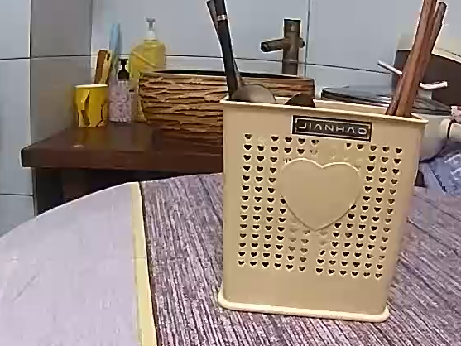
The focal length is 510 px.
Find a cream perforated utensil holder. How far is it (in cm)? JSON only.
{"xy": [318, 184], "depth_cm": 33.9}
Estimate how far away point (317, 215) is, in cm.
34.8
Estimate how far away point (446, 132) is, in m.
0.91
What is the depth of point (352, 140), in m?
0.32
